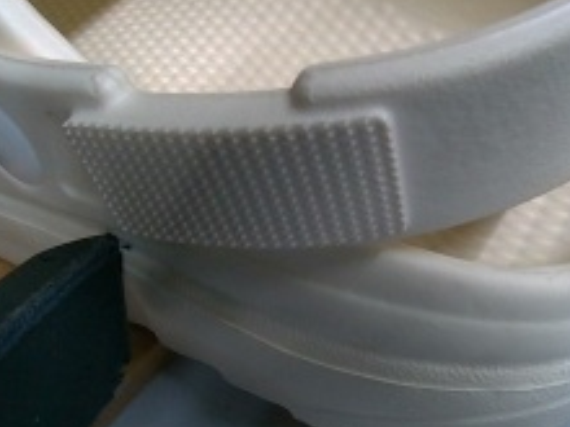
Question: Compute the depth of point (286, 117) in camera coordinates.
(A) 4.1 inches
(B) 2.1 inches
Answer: B

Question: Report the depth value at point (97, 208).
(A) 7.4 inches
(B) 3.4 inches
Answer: B

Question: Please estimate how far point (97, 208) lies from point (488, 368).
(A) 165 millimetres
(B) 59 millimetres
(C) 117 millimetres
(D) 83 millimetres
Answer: B

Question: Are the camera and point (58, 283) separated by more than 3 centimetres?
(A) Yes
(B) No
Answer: A

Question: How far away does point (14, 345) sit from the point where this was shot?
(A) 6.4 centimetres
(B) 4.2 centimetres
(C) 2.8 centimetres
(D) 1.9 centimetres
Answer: A

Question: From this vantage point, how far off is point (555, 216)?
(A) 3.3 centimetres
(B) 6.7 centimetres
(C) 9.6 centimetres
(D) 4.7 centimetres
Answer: C

